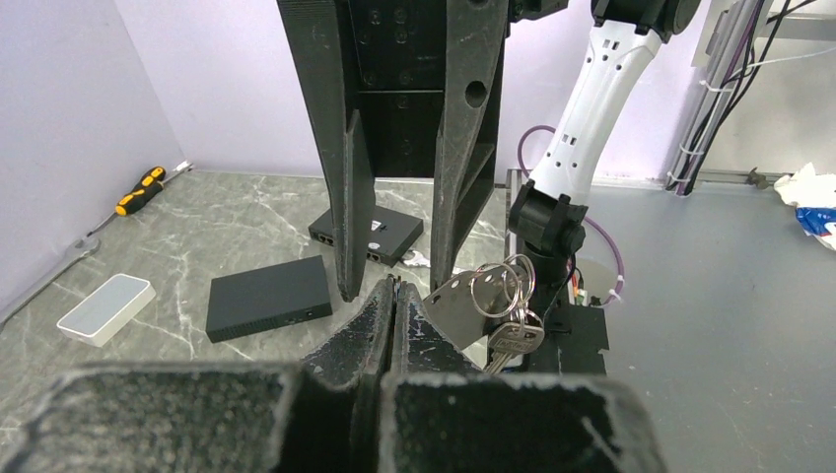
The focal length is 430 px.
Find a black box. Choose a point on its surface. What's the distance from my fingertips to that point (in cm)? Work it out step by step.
Where the fingertips would meet: pixel (399, 289), depth: about 14.9 cm
Black box: pixel (268, 298), depth: about 57.3 cm
Forward = object depth - fingertip depth = 57.3 - 14.9 = 42.4 cm
Right of the fingertips: about -19.4 cm
Down from the fingertips: about 6.2 cm
Total distance = sqrt(forward^2 + right^2 + down^2) = sqrt(42.4^2 + (-19.4)^2 + 6.2^2) = 47.0 cm
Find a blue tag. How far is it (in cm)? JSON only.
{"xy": [816, 219], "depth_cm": 66.3}
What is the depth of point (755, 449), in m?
0.417
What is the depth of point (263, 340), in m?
0.549
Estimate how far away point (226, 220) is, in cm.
75.3
